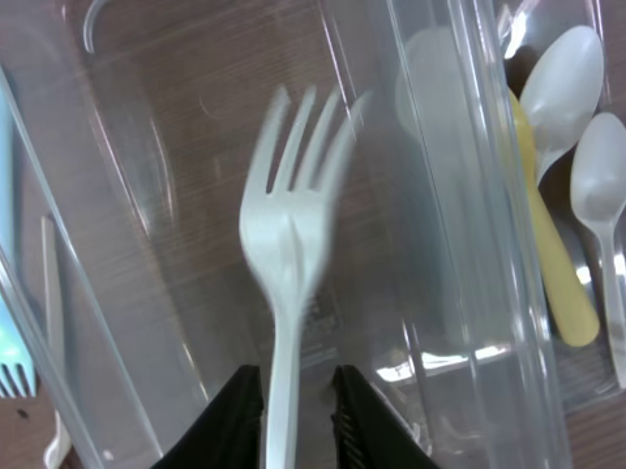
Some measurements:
The estimated depth of the surface at (219, 252) from the camera is 20.9 cm.
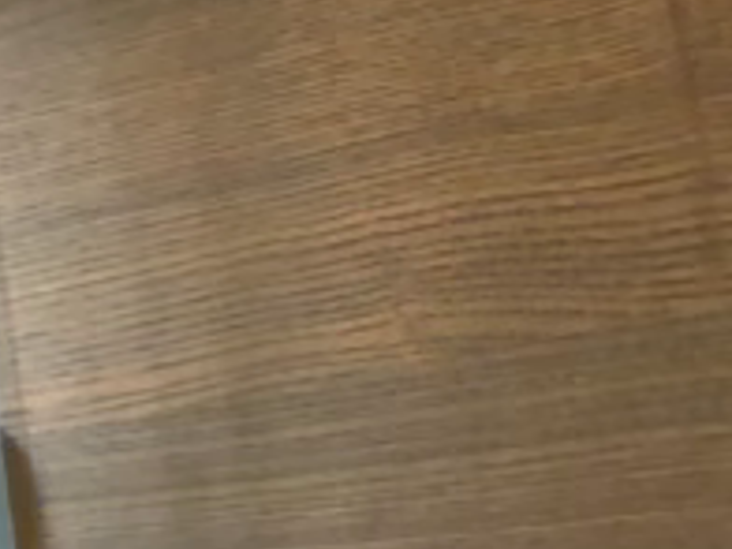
The estimated depth of the surface at (326, 394) from the camera is 29.9 cm.
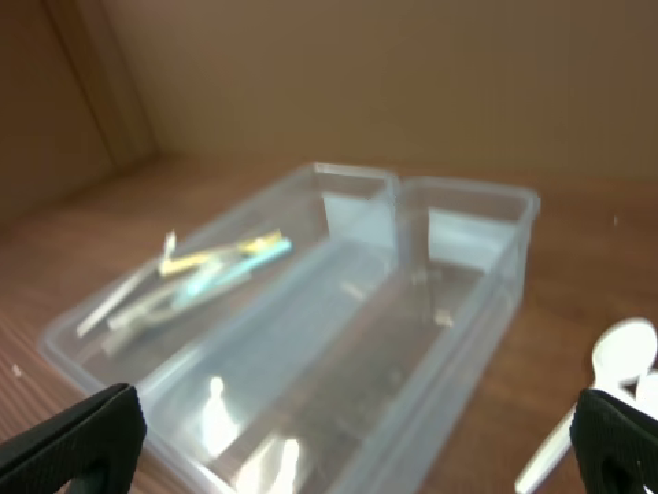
The estimated depth of the surface at (203, 405) from the camera is 37.1 cm.
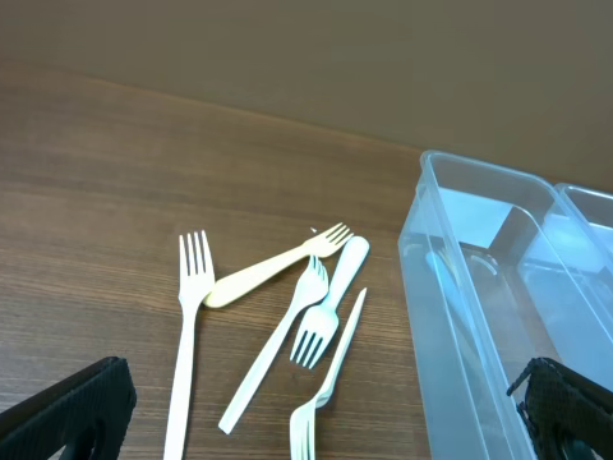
The estimated depth of the surface at (233, 166) from the camera is 47.1 cm.
